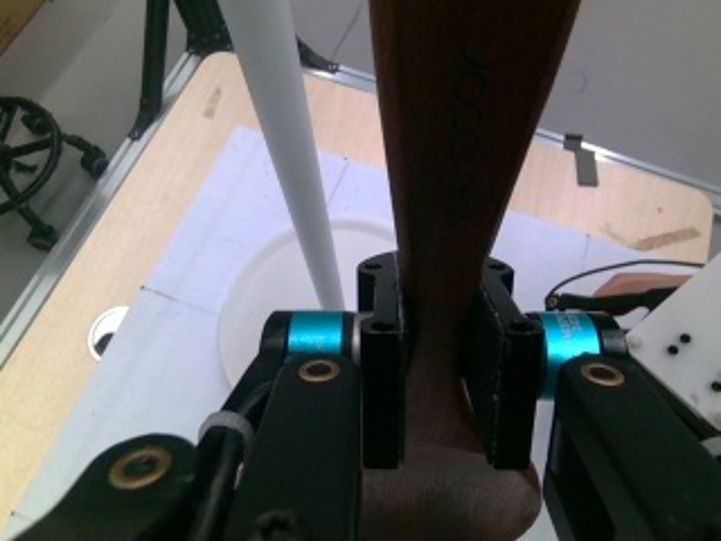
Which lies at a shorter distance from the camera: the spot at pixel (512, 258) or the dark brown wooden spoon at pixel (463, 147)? the dark brown wooden spoon at pixel (463, 147)
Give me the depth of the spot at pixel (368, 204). 49.1 centimetres
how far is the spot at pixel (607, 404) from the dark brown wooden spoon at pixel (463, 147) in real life 3.8 centimetres
